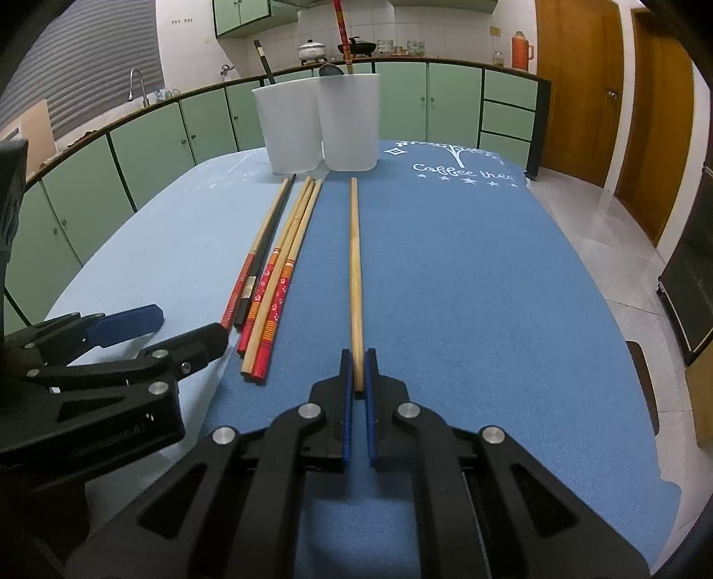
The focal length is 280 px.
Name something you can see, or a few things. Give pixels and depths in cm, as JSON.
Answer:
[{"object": "plain wooden chopstick", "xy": [354, 267], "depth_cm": 17.3}, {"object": "darker blue mat", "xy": [467, 289], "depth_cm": 16.0}]

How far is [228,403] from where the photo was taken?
0.376ft

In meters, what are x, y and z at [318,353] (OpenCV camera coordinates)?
(-0.019, 0.031, 0.135)

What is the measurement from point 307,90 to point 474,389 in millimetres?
317

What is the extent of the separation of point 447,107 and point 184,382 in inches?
76.95

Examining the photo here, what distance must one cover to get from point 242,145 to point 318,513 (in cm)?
219.3

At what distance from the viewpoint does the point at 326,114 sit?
0.262 metres

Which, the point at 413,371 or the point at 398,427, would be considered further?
the point at 413,371

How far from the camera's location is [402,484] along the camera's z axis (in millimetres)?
87

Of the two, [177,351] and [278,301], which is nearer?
[177,351]

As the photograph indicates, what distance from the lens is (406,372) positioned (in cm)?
12.4

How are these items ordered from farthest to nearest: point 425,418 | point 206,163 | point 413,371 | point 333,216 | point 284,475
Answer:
point 206,163
point 333,216
point 413,371
point 425,418
point 284,475

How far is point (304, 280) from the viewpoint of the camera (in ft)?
0.571

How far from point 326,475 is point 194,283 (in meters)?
0.164

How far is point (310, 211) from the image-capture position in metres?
0.234

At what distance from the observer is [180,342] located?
0.101 meters

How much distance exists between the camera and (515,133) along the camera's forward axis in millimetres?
1376

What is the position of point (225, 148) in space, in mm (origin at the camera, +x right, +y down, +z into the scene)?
(-920, -1003, 1559)
